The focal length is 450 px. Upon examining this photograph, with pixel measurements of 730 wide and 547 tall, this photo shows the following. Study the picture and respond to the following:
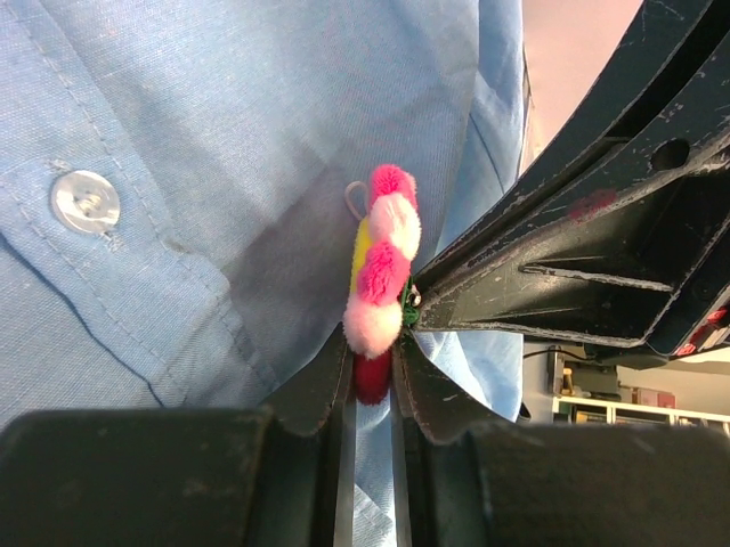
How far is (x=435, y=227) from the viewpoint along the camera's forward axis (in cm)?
16.4

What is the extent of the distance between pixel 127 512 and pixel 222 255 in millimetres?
84

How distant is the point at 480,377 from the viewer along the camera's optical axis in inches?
9.16

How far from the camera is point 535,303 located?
0.465 ft

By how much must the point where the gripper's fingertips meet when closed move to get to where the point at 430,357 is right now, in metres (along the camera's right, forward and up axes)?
(0.021, 0.015, -0.011)

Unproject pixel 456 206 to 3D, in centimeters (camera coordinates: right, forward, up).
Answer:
(4.1, 21.5, 3.3)

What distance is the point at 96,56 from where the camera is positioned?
0.08 meters

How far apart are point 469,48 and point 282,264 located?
0.11 meters

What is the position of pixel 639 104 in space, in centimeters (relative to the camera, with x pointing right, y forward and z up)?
(7.6, 12.5, 4.8)

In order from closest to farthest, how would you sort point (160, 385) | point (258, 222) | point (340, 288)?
point (160, 385) → point (258, 222) → point (340, 288)

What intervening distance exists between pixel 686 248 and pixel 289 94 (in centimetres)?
12.7

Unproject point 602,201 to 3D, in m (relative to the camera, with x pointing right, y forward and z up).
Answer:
(0.062, 0.119, 0.020)

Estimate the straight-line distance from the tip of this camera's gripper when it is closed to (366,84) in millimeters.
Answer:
90

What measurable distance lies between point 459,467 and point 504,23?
221 mm

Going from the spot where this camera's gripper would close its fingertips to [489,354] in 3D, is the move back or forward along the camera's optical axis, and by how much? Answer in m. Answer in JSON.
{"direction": "forward", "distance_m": 0.084}

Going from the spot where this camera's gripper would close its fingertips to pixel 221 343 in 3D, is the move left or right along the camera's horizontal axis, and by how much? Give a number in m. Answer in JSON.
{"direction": "left", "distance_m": 0.037}

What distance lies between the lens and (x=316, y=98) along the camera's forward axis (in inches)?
5.66

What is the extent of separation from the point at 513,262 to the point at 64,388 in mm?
109

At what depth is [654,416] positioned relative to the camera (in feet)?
10.26

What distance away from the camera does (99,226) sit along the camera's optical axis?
0.08 metres

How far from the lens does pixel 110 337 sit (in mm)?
84

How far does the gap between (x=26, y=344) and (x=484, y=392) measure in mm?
203

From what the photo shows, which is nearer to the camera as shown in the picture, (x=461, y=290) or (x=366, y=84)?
(x=461, y=290)

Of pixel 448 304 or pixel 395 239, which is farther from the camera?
pixel 448 304

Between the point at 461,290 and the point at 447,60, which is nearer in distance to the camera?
the point at 461,290

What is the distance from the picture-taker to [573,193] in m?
0.12

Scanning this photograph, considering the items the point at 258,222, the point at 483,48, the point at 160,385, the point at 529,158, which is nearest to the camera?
the point at 160,385
